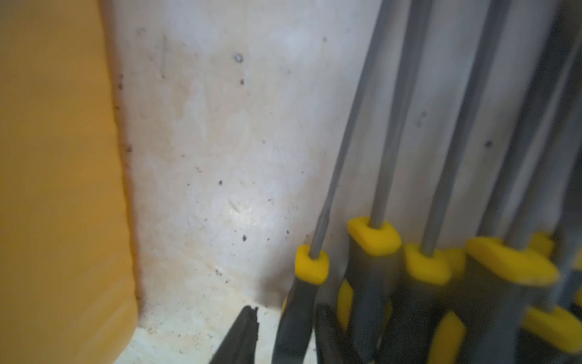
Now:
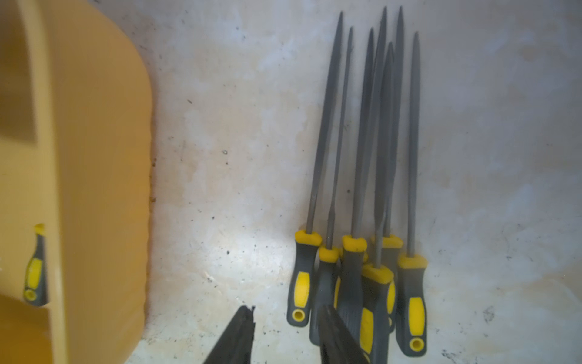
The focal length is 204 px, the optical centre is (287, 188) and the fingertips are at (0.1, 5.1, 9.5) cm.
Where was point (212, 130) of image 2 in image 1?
[214, 13]
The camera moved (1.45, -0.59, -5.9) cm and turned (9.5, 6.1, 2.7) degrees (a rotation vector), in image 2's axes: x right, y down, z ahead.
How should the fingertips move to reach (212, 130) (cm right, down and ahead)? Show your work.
In image 1: (214, 13)
Lens distortion: small
Corrected for the turn = (214, 13) rotated by (-9.5, -6.1, -2.7) degrees = (192, 63)
Disparity in y = 63 - 130 = -67 px
Pixels from centre = 63 - 188 = -125 px
Depth = (focal length * move down - pixels from centre * move ahead) / disparity = (204 * (-0.59) - (-125) * (-5.9)) / (-67) = (-120.36 - 737.5) / (-67) = -857.86 / (-67) = 12.8 cm
Right of the camera: about -4.7 cm
Down from the camera: about -3.3 cm
From the fingertips = (right, down, depth) - fingertips = (-4.7, -3.3, 12.8) - (0.1, 5.1, 9.5) = (-4.8, -8.4, 3.3) cm
Between the fingers? no
